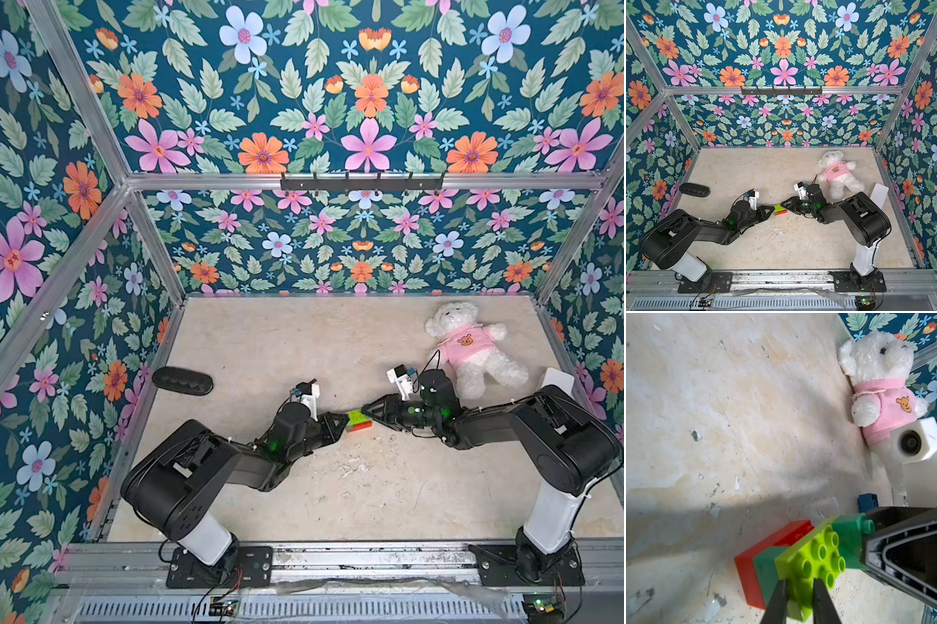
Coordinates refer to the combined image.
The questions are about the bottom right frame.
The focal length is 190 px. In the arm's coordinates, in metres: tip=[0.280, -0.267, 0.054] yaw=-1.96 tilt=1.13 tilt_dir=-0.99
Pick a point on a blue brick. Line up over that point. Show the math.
Blue brick: pixel (867, 499)
Spot straight below the gripper: (802, 588)
Offset right in the image ≈ 0.181 m
Offset up in the image ≈ 0.089 m
Image right, in the arm's axes = (cos(yaw), sin(yaw)) = (cos(-1.96), sin(-1.96)) = (-0.379, -0.925)
Image up, in the arm's axes = (-sin(yaw), cos(yaw)) = (0.925, -0.379)
Move = offset right × image right + offset up × image up = 0.181 × (-0.379, -0.925) + 0.089 × (0.925, -0.379) = (0.014, -0.201) m
Goal = tip + move = (0.280, -0.267) + (0.014, -0.201) = (0.294, -0.468) m
Distance to move = √(0.014² + (-0.201)²) = 0.201 m
Lined up before moving (within 0.02 m)? 0.201 ≥ 0.02, so no
